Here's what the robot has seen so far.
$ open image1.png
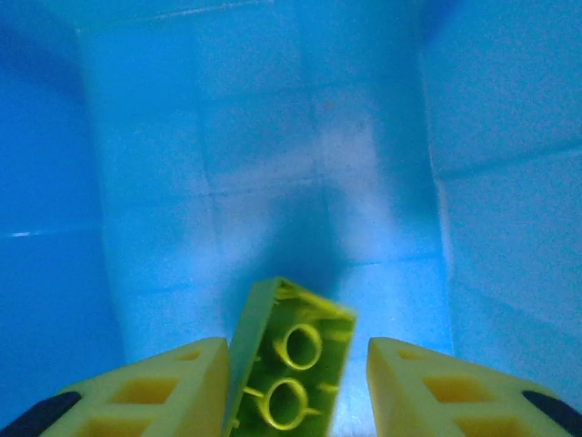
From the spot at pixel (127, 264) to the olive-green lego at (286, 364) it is 0.07 meters.
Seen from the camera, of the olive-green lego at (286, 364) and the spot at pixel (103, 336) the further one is the spot at pixel (103, 336).
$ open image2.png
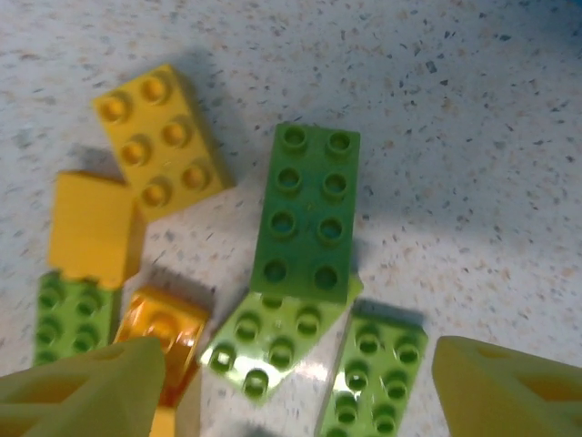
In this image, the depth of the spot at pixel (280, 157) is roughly 0.13 meters.
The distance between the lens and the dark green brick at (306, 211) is 0.12 meters.
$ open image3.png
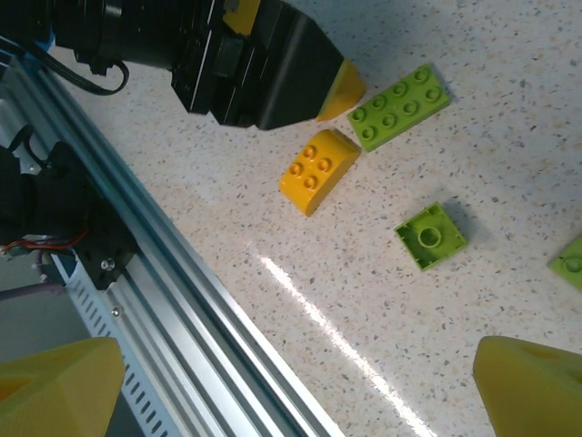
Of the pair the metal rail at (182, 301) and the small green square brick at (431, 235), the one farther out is the metal rail.
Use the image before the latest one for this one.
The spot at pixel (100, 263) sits 0.14 meters from the camera.
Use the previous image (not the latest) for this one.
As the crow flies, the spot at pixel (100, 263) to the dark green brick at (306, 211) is 0.08 meters.
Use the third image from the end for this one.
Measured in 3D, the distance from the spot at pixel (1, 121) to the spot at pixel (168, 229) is 0.06 meters.
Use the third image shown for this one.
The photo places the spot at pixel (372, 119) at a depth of 0.25 meters.
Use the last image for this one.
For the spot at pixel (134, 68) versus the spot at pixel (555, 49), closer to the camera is the spot at pixel (555, 49).
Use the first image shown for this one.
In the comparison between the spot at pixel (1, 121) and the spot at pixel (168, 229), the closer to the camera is the spot at pixel (1, 121).
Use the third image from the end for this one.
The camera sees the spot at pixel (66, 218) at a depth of 0.11 meters.
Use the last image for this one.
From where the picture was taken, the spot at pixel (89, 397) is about 0.08 meters away.
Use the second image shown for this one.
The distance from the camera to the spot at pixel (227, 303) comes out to 0.15 meters.
